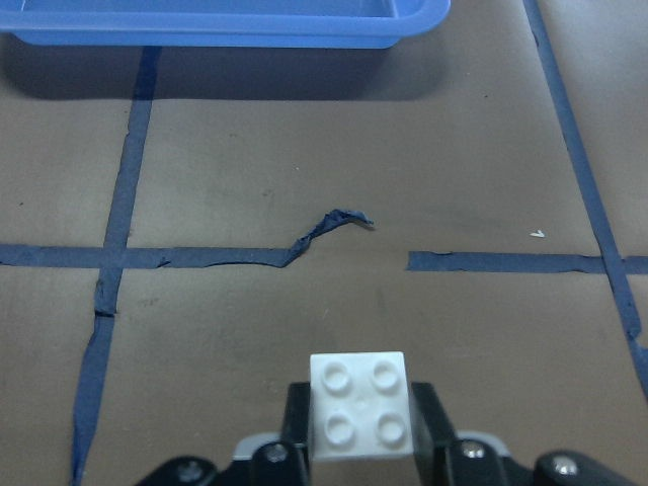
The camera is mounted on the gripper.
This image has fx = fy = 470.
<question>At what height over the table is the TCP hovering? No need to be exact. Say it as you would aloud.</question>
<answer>three centimetres</answer>
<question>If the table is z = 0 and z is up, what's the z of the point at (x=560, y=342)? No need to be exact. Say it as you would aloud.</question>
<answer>zero centimetres</answer>
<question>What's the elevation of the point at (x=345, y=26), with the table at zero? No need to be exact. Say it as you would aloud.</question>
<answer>three centimetres</answer>
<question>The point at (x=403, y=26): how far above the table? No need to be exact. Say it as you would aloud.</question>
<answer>three centimetres</answer>
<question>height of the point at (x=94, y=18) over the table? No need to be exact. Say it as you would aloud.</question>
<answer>three centimetres</answer>
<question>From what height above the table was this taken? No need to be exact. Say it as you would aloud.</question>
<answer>twenty centimetres</answer>
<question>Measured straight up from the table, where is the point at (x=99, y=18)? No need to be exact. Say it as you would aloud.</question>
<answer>three centimetres</answer>
